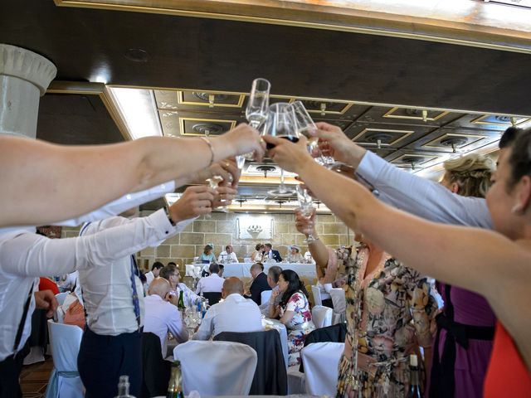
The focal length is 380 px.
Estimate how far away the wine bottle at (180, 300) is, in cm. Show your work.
Endpoints: (181, 289), (183, 311)
Actual size ~ 27.2 cm
Apparent size = sqrt((183 - 181)**2 + (311 - 289)**2) = 22 px
Depth = focal length * actual size / apparent size = 380 * 27.2 / 22 = 469.8 cm
